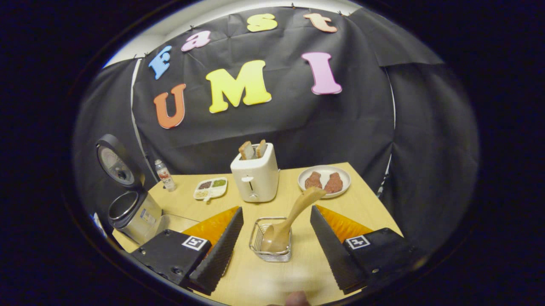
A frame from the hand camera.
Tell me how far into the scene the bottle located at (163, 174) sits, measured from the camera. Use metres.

0.510

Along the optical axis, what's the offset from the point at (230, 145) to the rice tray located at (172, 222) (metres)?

-0.391

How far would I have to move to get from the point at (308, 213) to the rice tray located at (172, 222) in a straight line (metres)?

0.498

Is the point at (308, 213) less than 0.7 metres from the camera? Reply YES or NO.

YES.

